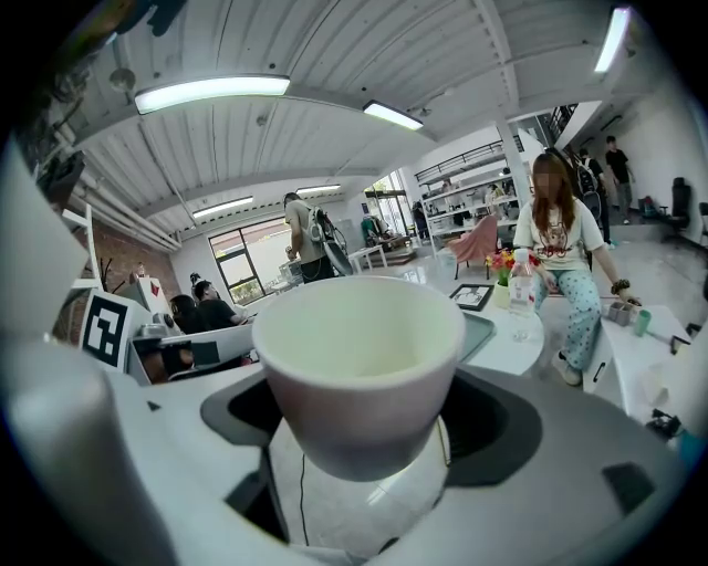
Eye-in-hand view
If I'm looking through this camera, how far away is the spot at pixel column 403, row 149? 3.35 m
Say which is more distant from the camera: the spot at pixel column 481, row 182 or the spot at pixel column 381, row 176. The spot at pixel column 381, row 176
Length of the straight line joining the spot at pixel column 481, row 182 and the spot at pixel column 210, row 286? 4.40 m
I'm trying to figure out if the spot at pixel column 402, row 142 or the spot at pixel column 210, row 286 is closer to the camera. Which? The spot at pixel column 210, row 286
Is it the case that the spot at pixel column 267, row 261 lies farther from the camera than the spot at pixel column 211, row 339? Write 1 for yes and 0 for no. 1
